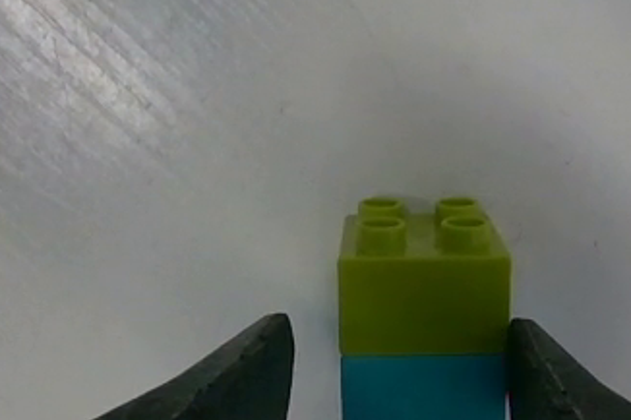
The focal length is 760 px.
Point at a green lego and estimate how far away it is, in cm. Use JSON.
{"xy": [422, 273], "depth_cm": 13.5}
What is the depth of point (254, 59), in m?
0.15
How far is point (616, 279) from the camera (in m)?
0.17
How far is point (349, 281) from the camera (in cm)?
13.5
